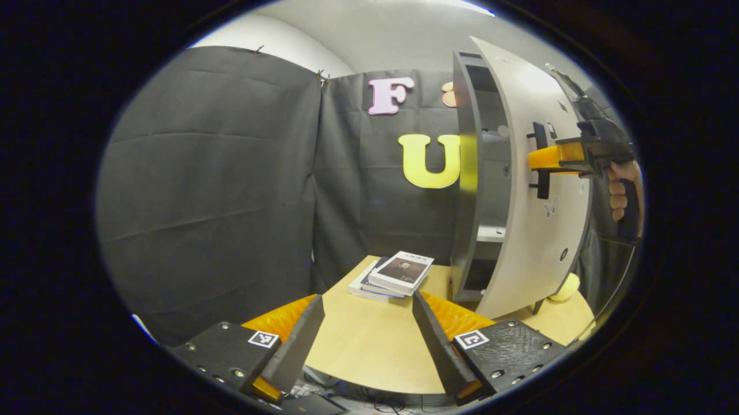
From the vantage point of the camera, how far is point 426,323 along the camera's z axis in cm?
10.1

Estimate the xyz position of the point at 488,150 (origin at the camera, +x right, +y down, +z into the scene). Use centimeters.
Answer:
(48.4, -27.5, 59.1)

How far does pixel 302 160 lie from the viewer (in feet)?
3.161

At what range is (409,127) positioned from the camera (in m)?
0.905

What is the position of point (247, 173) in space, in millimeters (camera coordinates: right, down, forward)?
(-556, -194, 706)

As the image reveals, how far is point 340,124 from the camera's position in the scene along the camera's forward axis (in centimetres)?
100.2

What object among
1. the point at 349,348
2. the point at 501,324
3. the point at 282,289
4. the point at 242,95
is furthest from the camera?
the point at 282,289

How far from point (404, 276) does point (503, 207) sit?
50.7cm

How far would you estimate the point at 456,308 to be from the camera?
0.353 ft

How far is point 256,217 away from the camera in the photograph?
76.1cm

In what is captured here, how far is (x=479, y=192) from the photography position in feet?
1.233

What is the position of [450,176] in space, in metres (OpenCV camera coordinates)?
(0.402, -0.194, 0.831)

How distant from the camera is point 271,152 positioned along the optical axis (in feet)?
2.614

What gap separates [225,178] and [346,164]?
645mm

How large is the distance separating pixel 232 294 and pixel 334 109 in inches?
52.07

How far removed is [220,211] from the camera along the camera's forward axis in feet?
1.990

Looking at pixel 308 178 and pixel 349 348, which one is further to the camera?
pixel 308 178

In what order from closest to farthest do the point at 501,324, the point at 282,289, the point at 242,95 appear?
the point at 501,324, the point at 242,95, the point at 282,289

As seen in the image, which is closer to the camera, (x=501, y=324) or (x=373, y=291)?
(x=501, y=324)

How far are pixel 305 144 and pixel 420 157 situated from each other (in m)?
0.652

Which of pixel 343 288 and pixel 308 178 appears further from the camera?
pixel 308 178

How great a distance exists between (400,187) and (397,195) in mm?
51

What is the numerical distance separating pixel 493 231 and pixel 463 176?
255 mm
